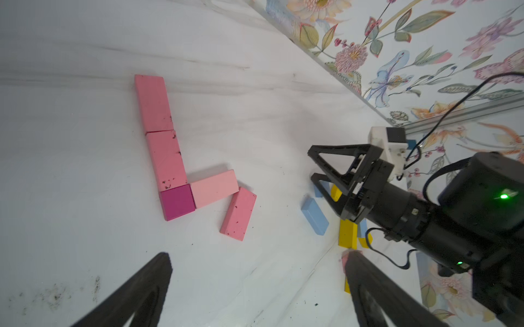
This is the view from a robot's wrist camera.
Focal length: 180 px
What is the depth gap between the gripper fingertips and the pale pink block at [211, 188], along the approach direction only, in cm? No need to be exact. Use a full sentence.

Measured along the approach axis, the fingertips are short of the pale pink block at [211, 188] by 12 centimetres.

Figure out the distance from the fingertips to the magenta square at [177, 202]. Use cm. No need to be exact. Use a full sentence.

The magenta square at [177, 202] lies roughly 14 centimetres from the fingertips.

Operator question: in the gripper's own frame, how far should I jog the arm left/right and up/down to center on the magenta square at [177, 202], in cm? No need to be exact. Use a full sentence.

It's 9 centimetres to the left and 4 centimetres down in the gripper's frame.

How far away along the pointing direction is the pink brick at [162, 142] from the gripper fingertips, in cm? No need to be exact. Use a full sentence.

The approach depth from the fingertips to the pink brick at [162, 142] is about 12 centimetres.

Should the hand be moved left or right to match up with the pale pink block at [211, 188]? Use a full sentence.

The pale pink block at [211, 188] lies to the gripper's left.

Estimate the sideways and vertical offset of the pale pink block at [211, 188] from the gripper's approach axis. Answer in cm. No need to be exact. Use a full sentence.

It's 6 centimetres to the left and 4 centimetres down in the gripper's frame.

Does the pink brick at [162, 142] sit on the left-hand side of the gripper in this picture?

yes

